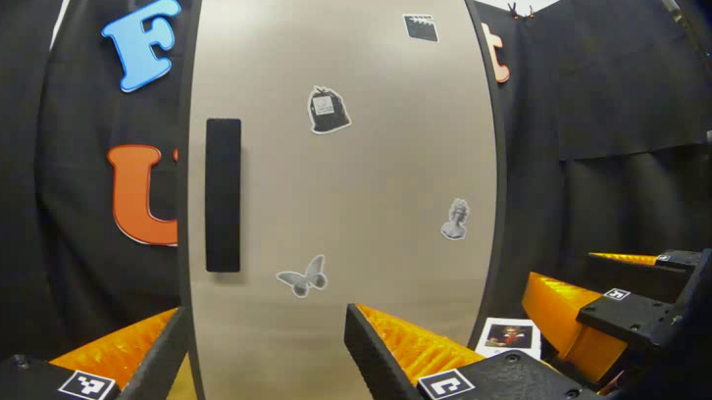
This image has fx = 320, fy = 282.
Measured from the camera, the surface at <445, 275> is 366 mm away.
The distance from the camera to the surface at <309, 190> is 312 mm.
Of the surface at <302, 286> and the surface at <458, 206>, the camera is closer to the surface at <302, 286>.
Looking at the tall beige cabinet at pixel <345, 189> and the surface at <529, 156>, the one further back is the surface at <529, 156>.
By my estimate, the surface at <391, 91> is 336 mm from the camera.
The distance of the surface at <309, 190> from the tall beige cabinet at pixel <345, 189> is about 38 mm.
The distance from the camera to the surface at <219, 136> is 275 mm.
